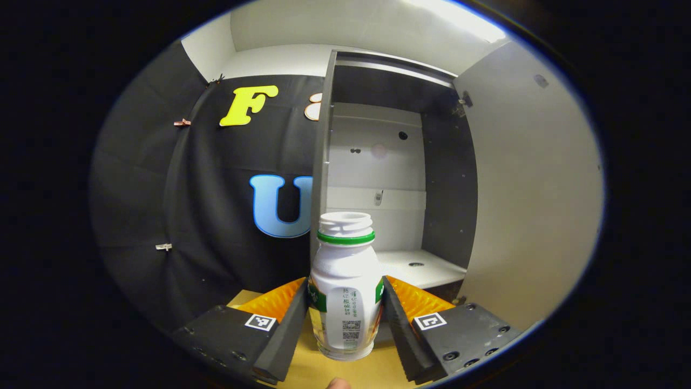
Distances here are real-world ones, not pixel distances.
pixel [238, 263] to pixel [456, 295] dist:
84.9 centimetres
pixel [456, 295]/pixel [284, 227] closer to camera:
pixel [456, 295]
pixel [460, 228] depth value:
38.0 centimetres
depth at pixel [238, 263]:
63.6 centimetres
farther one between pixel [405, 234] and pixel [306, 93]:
pixel [306, 93]
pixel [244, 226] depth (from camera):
65.0 centimetres
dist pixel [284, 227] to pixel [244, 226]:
18.2 centimetres
